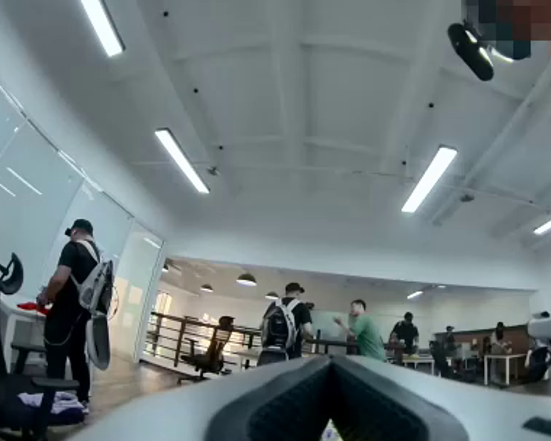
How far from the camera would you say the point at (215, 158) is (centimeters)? Roughly 381.0cm from the viewpoint.
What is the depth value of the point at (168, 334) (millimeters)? Roughly 4130mm.
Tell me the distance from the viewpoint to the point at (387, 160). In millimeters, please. It's about 3007mm away.
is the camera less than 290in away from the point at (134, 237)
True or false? true
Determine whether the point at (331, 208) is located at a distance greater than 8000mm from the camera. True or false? false
